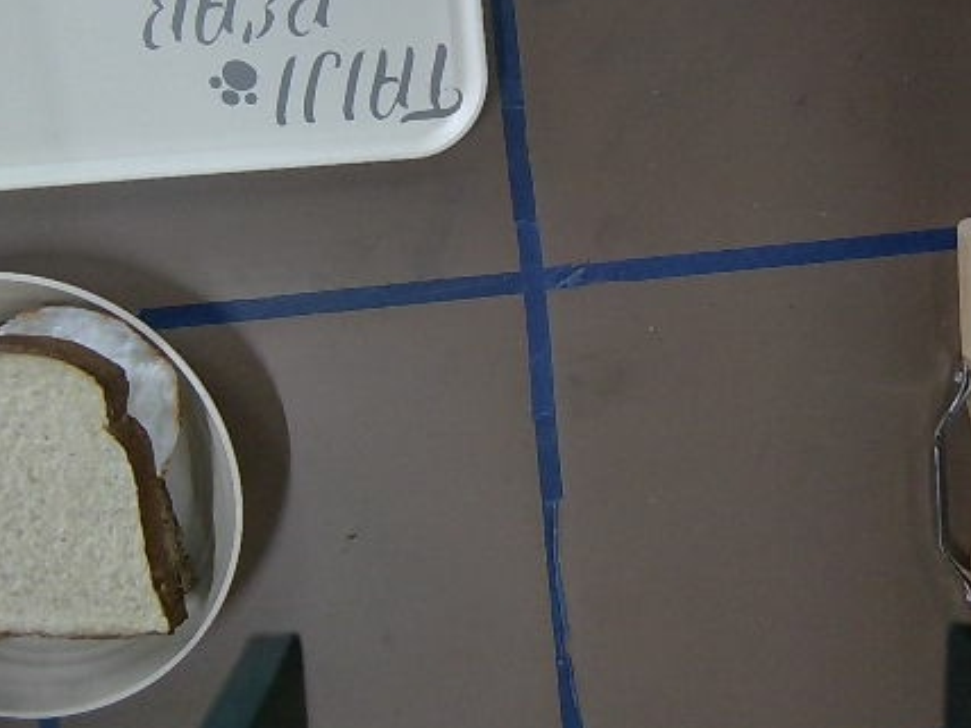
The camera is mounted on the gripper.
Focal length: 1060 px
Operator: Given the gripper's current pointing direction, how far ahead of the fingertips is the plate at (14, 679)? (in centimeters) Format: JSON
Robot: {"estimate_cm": 30.0}
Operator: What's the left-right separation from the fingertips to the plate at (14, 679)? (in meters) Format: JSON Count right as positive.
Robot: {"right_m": -0.251}
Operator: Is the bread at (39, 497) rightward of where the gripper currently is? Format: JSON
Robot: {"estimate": false}
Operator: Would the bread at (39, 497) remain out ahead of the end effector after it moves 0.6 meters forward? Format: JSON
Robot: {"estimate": false}
